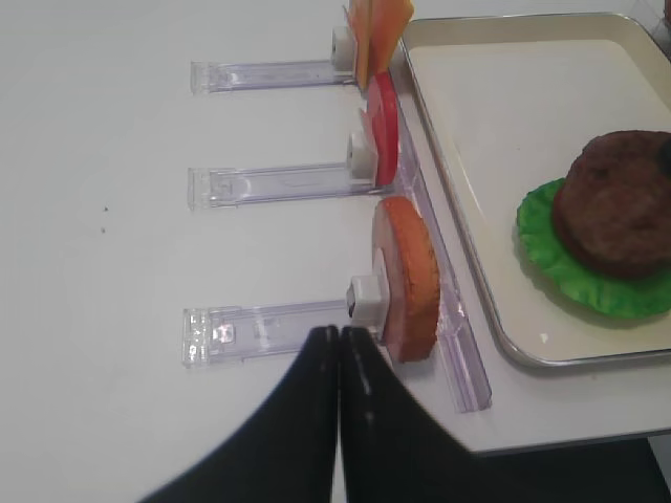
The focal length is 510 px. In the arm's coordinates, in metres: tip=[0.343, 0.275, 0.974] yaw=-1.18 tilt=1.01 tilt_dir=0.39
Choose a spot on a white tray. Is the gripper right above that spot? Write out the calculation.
White tray: pixel (472, 116)
Where the gripper would land: (338, 495)
Gap right in the image: about 0.118 m
Gap up in the image: about 0.283 m
Image right, in the arm's axes = (cos(yaw), sin(yaw)) = (cos(-1.18), sin(-1.18)) = (0.381, -0.925)
Image up, in the arm's axes = (-sin(yaw), cos(yaw)) = (0.925, 0.381)
Move = gap right * image right + gap up * image up = 0.118 * (0.381, -0.925) + 0.283 * (0.925, 0.381) = (0.307, -0.001) m
New position = tip + move = (0.343, 0.275) + (0.307, -0.001) = (0.650, 0.274) m
Length of the move = sqrt(0.307^2 + (-0.001)^2) = 0.307 m
Lined up (within 0.02 m)? 0.307 >= 0.02, so no
